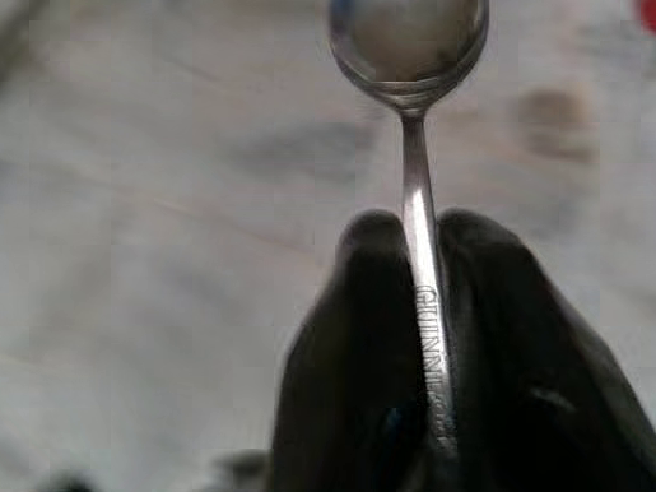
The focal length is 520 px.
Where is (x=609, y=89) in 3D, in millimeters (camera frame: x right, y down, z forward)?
(406, -225, 700)

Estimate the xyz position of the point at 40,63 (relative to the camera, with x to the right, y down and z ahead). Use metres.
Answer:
(-0.444, -0.283, 0.791)

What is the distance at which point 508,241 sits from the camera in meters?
0.08

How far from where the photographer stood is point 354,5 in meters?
0.11

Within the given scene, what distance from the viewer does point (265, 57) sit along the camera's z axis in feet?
2.51

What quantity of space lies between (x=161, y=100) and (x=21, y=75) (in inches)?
8.86

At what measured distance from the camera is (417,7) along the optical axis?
0.353 feet

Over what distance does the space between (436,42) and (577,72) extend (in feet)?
2.35

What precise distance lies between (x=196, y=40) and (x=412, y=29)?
753mm

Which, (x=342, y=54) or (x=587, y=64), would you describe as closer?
(x=342, y=54)

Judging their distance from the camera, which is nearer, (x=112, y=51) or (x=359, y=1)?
(x=359, y=1)

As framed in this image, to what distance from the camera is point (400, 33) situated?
0.11 metres

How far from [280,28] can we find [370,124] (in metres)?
0.22

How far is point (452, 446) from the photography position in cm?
6.5

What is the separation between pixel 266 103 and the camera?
0.75m

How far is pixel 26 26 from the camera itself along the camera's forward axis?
31.50 inches
